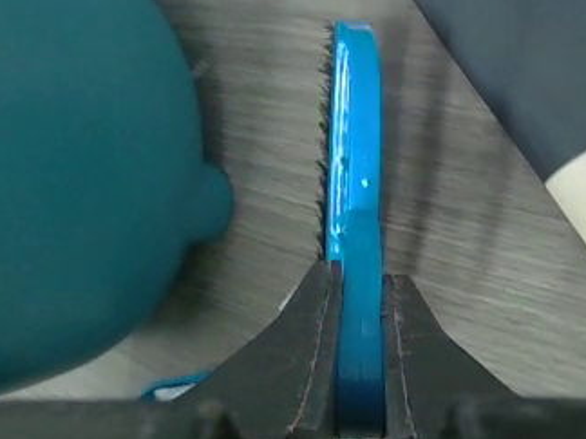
The actual distance between the spot at (568, 223) and the spot at (212, 252) is close to 0.165 meters.
The estimated depth of the spot at (149, 354) from the camera is 0.360 meters.
From the viewpoint of this photo, the spot at (212, 252) is 0.326 meters away.
When the spot at (225, 376) and the spot at (521, 196) are compared by camera distance, the farther is the spot at (521, 196).
Judging by eye, the spot at (55, 181) is 0.242 meters from the camera.
The distance separating the spot at (149, 354) and the spot at (225, 376) is roughly 0.280 meters.
From the viewpoint of this photo, the spot at (568, 223) is 0.217 meters away.
